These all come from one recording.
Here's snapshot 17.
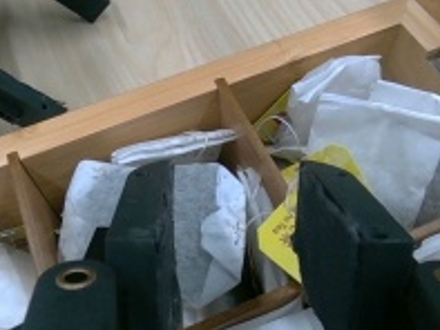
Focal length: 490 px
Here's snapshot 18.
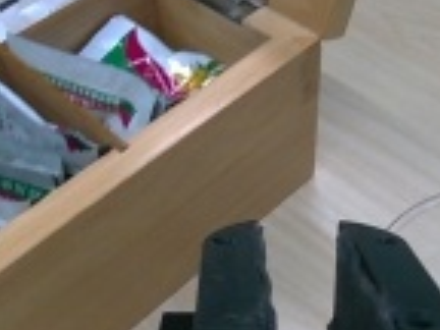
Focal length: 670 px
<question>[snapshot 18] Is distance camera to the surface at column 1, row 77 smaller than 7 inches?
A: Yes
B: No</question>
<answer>B</answer>
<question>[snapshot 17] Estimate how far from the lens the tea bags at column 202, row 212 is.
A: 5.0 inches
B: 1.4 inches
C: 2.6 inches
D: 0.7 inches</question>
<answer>A</answer>
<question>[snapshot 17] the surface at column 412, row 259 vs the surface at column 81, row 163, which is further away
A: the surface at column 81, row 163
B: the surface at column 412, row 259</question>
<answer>A</answer>
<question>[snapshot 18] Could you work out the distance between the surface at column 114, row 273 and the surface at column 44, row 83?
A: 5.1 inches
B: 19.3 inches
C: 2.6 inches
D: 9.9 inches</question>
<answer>C</answer>
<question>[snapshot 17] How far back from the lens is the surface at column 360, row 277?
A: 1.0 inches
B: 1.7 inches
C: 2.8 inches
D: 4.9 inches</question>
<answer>C</answer>
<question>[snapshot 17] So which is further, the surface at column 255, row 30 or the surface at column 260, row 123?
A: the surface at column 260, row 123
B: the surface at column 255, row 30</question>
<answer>B</answer>
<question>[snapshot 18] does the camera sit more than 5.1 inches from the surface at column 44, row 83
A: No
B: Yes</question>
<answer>B</answer>
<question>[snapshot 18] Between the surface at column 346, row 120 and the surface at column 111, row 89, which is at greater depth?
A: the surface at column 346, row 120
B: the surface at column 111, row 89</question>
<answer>A</answer>
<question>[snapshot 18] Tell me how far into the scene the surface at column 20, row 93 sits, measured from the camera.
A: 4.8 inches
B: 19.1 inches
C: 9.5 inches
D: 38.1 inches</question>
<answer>C</answer>
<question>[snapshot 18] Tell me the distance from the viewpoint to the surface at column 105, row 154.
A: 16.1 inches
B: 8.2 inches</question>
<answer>B</answer>
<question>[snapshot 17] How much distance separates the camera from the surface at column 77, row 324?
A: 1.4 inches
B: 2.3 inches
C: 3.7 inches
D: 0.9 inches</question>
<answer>B</answer>
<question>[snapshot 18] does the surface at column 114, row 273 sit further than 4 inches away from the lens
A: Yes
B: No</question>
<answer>A</answer>
